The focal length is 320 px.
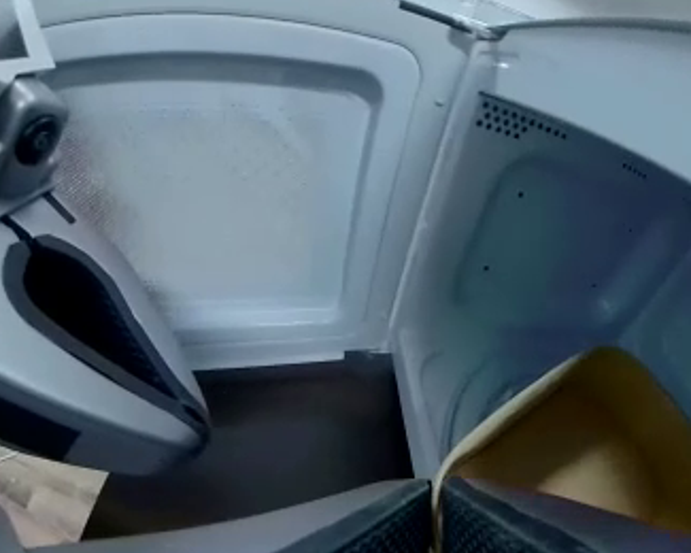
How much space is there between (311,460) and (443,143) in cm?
21.9

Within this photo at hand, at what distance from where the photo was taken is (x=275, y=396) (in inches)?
9.64

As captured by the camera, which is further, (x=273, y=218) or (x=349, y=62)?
(x=273, y=218)

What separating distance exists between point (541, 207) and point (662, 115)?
0.17 m

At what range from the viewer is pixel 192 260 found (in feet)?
0.68

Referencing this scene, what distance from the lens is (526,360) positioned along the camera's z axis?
22.6 centimetres

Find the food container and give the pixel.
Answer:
(604, 443)

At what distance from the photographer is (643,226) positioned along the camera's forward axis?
20.4 centimetres

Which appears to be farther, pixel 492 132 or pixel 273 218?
pixel 273 218

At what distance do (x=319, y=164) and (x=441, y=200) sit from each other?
0.239ft

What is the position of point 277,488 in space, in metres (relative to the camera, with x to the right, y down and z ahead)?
(-0.051, 0.134, 0.187)

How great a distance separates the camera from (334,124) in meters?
0.17

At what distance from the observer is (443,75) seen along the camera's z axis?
14.9 centimetres

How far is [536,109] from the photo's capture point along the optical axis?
0.09m

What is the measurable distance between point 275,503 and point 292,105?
8.94 inches

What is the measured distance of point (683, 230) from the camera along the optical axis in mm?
186

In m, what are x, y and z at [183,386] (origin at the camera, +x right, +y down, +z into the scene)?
(-0.065, 0.040, 0.121)

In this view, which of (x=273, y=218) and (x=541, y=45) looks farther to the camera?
(x=273, y=218)
